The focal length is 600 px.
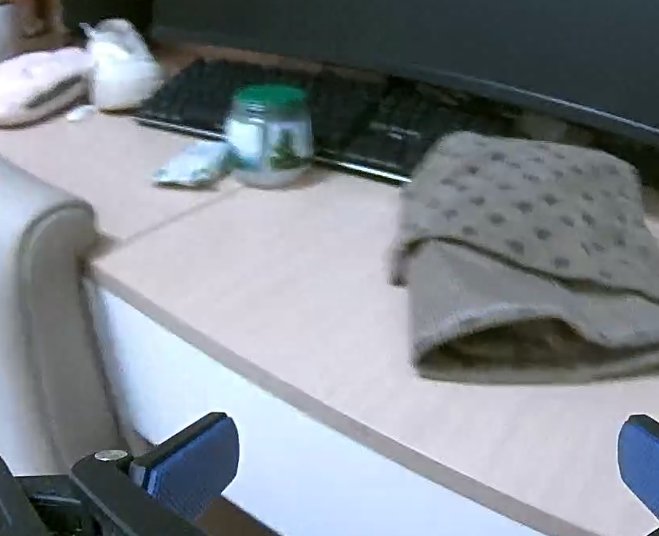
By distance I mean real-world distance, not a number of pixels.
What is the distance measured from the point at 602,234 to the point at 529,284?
86 millimetres

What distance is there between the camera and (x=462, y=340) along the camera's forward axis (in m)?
0.348

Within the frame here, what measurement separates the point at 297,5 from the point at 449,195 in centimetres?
40.1

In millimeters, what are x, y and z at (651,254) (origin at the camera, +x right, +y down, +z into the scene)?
(233, -11, 382)

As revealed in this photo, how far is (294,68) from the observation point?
760 mm

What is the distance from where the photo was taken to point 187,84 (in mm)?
791

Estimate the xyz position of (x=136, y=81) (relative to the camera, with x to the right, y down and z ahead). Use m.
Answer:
(-0.315, -0.290, 0.867)

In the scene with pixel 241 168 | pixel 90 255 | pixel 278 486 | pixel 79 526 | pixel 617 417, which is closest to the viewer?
pixel 79 526

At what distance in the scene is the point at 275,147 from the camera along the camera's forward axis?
22.30 inches

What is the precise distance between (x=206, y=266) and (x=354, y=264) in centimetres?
11.9

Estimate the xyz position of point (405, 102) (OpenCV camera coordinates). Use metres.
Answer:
(0.083, -0.190, 0.651)

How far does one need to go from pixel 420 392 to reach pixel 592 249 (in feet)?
0.520

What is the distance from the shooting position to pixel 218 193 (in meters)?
0.587

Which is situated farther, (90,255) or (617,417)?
(90,255)

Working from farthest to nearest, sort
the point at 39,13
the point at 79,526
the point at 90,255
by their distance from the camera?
the point at 39,13, the point at 90,255, the point at 79,526

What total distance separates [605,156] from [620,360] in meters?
0.204

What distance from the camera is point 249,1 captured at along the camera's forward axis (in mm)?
733

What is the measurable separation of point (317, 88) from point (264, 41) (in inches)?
4.41

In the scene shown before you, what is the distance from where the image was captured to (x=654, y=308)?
1.124ft

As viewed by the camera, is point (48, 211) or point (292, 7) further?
point (292, 7)

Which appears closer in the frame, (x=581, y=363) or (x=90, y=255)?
(x=581, y=363)

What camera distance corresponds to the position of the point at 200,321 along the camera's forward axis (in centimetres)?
40.9

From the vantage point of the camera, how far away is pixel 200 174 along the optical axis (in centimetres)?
59.6
